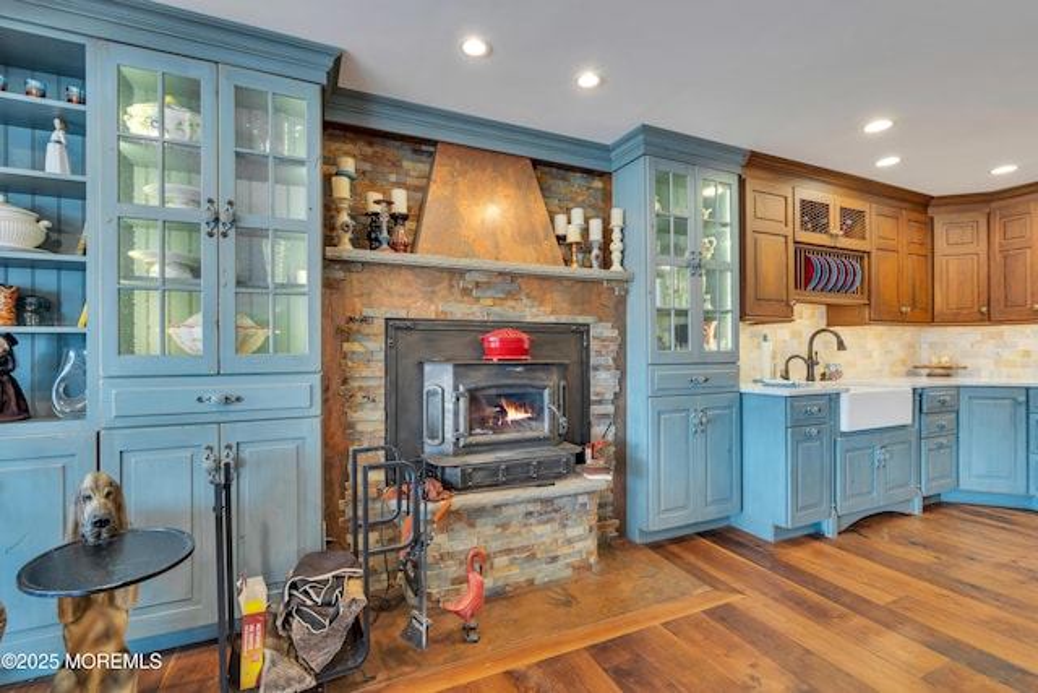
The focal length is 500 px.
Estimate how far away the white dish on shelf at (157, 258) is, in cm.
207.0
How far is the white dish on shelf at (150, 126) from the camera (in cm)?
206.6
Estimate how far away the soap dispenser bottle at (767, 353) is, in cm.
369.5
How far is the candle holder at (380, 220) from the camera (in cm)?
265.7
